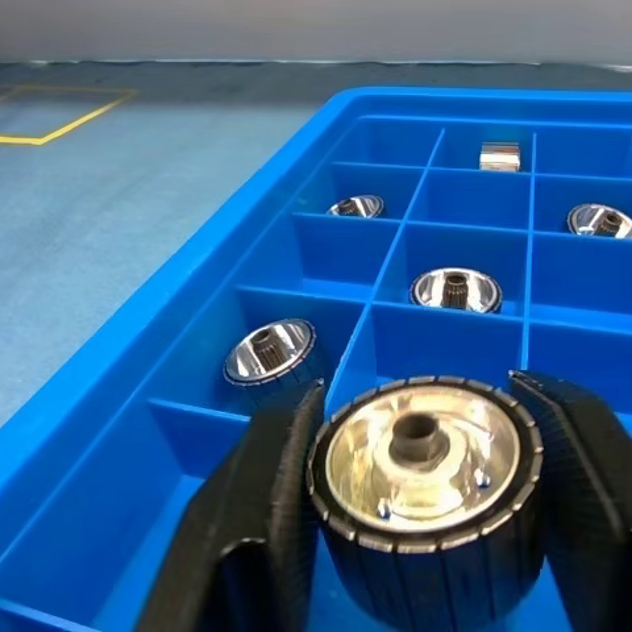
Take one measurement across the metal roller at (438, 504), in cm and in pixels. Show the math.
Actual span ≈ 3.4 cm
Opposite edges: (314, 504), (539, 504)
Span in pixels = 539 - 314 = 225 px
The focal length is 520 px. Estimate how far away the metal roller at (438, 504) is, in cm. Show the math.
Depth = focal length * actual span / span in pixels = 520 * 3.4 / 225 = 7.9 cm
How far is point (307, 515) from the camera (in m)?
0.082
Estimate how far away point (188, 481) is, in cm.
16.1
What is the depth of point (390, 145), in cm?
29.5
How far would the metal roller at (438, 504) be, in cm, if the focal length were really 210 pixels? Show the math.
Depth = focal length * actual span / span in pixels = 210 * 3.4 / 225 = 3.2 cm
